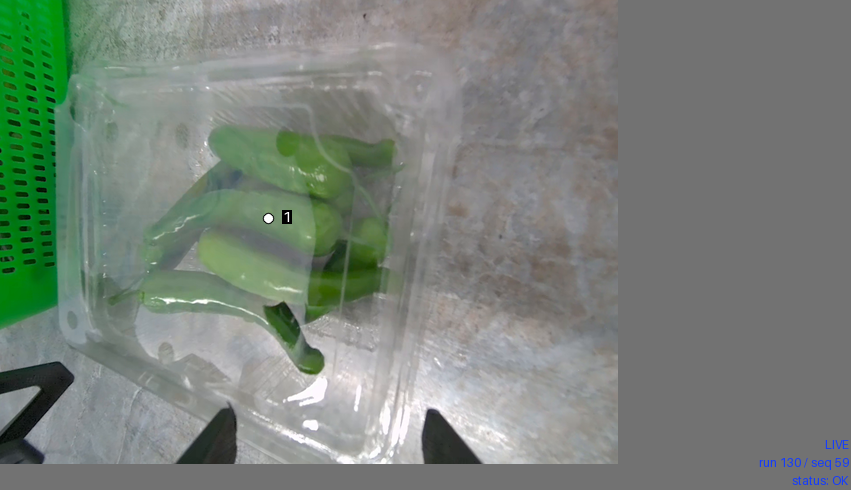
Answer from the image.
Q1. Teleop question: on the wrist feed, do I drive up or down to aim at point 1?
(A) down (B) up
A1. B

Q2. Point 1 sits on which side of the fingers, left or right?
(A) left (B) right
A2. A

